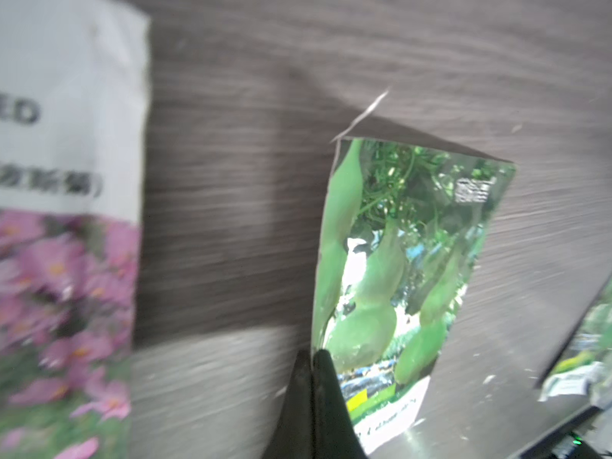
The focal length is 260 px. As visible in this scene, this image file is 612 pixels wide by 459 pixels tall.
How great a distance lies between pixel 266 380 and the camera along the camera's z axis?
0.107 m

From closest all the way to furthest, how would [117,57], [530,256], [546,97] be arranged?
[117,57] < [546,97] < [530,256]

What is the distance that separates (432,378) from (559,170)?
131mm

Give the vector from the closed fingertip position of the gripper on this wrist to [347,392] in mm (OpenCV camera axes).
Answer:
(19, 25, 28)

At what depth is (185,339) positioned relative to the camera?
0.085 meters

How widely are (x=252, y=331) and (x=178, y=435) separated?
0.048m

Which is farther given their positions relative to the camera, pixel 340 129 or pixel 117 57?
pixel 340 129

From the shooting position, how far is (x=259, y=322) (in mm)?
94

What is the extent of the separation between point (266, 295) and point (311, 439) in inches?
1.61

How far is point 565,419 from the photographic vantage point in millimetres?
383

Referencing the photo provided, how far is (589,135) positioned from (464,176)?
8.6 cm

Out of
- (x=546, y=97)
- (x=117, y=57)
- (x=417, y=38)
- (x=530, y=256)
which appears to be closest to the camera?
(x=117, y=57)

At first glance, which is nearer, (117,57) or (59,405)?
(117,57)

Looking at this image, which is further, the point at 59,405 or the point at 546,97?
the point at 546,97

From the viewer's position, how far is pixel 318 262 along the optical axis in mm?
92

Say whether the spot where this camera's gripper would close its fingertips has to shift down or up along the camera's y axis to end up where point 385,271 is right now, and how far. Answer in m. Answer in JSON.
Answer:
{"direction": "up", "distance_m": 0.031}

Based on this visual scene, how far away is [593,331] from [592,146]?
9.86 inches

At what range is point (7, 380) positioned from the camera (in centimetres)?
6.7

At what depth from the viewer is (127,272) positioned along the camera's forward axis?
2.68 inches

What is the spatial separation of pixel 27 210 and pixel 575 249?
0.270 meters

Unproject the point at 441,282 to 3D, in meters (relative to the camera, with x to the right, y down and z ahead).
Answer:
(0.065, 0.023, 0.124)

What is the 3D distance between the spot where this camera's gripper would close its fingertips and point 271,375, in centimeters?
2.0

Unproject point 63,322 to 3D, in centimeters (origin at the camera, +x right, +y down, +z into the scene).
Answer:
(-6.2, 2.2, 6.7)

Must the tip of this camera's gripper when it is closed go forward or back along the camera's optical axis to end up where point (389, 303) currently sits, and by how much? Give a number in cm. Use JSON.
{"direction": "forward", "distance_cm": 1.8}

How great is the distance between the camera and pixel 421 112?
0.266ft

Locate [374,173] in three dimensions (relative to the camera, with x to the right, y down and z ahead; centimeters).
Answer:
(2.3, -1.8, 8.6)

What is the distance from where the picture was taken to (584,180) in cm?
14.2
